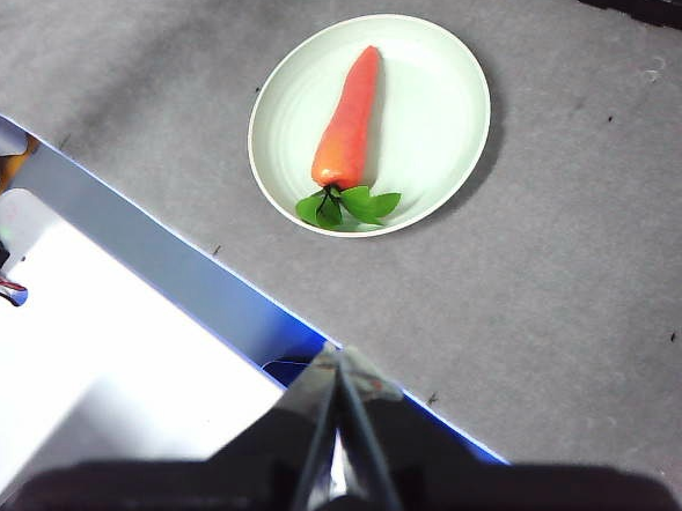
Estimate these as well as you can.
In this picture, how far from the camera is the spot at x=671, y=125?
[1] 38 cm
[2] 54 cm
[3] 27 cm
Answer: [1] 38 cm
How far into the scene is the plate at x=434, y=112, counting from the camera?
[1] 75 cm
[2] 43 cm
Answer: [2] 43 cm
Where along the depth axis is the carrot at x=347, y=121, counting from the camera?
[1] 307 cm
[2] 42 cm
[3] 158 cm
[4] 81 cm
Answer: [2] 42 cm
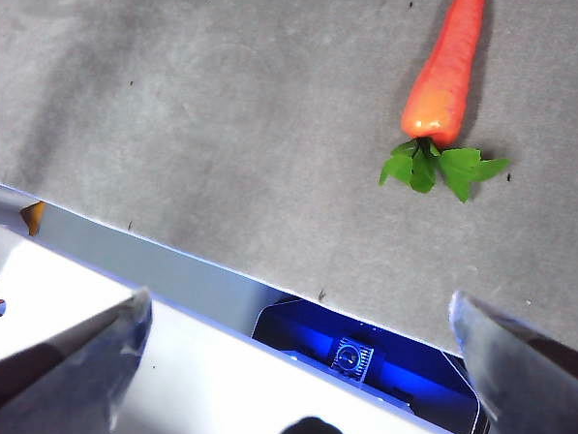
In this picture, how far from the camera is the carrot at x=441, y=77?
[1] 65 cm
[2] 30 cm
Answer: [2] 30 cm
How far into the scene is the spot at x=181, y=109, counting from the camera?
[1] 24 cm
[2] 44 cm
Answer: [2] 44 cm
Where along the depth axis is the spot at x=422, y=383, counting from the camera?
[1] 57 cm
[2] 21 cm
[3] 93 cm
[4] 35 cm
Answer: [3] 93 cm
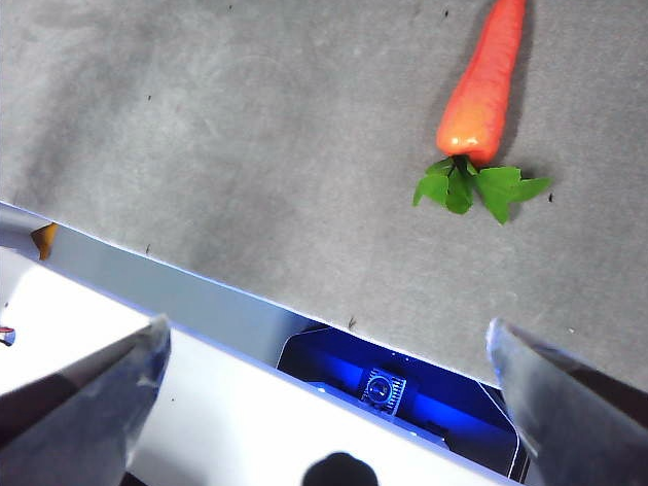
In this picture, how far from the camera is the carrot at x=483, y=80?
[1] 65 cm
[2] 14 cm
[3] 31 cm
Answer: [3] 31 cm
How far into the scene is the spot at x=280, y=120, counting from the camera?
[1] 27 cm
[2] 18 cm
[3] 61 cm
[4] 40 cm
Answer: [4] 40 cm
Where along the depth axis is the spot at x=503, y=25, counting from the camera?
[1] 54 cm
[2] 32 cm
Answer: [2] 32 cm
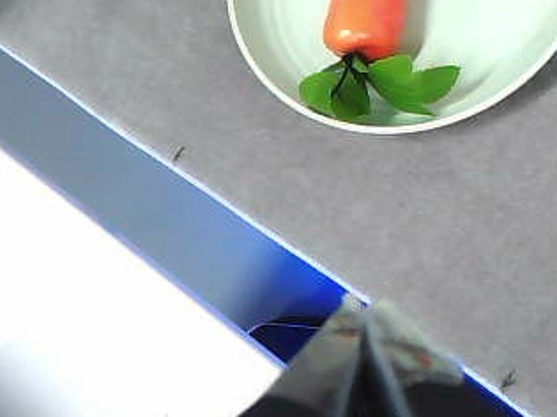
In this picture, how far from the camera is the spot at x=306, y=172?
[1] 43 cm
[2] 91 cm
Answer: [1] 43 cm
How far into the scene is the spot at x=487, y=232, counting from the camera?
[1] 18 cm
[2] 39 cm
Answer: [2] 39 cm
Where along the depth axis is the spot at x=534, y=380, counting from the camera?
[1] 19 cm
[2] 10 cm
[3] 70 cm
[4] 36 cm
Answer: [4] 36 cm
